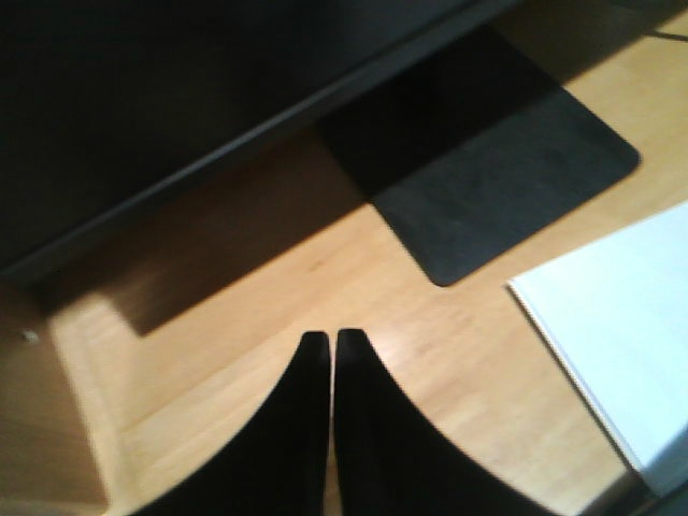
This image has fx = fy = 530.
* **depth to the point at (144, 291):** 39.6 centimeters
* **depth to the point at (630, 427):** 29.0 centimeters
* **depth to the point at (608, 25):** 44.2 centimeters
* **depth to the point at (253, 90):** 22.1 centimeters
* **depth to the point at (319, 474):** 6.7 centimeters
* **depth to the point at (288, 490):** 6.3 centimeters
